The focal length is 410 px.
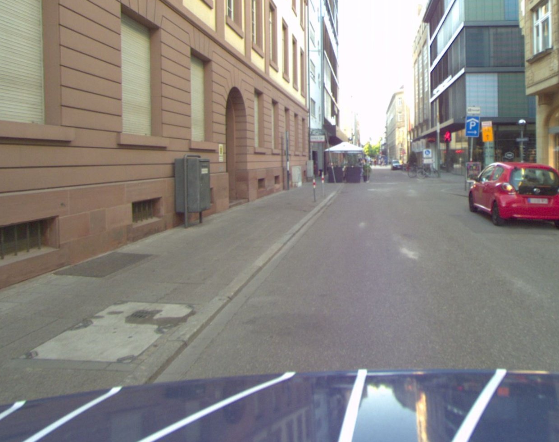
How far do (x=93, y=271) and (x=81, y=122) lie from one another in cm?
215

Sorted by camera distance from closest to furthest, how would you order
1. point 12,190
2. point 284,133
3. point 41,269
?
point 12,190 < point 41,269 < point 284,133

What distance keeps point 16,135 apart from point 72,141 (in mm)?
691

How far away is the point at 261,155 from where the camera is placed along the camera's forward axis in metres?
15.7

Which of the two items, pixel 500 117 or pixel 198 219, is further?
pixel 500 117

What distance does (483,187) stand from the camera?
9.42 m

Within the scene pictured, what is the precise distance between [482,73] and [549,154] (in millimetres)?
13584

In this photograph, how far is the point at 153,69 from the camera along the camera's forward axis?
8.34 meters

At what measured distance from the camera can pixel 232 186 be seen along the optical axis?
14348 mm

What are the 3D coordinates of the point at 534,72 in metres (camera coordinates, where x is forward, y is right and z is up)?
(13.49, 9.75, 5.62)

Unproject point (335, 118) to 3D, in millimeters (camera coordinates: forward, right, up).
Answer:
(47078, 6968, 12165)

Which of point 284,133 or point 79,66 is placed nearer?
point 79,66

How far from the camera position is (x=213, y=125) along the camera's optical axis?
11.2 metres

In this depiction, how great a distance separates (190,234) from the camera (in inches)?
361

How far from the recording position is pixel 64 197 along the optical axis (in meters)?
6.28

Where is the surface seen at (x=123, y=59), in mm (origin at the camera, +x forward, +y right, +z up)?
(7710, -2677, 2924)

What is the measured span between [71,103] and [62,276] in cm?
233

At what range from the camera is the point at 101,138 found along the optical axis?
22.7 feet

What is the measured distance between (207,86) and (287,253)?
5.59 meters

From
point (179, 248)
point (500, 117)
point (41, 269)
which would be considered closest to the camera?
point (41, 269)

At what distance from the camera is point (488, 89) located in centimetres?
2549

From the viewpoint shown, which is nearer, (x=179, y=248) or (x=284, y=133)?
(x=179, y=248)

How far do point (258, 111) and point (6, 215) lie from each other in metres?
11.8
